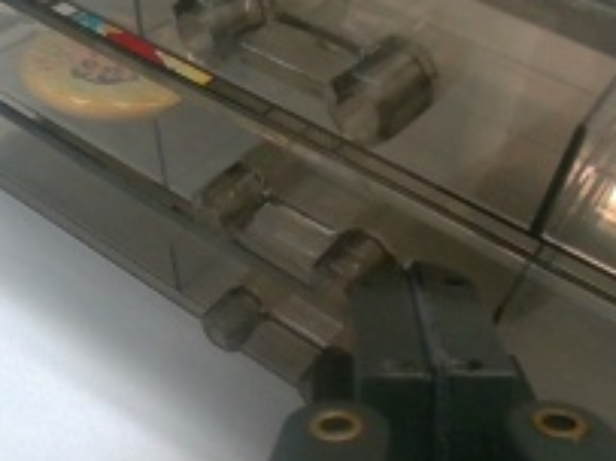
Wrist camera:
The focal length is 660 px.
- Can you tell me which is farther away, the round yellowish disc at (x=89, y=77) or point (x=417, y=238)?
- the round yellowish disc at (x=89, y=77)
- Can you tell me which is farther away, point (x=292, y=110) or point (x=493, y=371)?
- point (x=292, y=110)
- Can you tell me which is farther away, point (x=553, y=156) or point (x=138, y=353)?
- point (x=138, y=353)
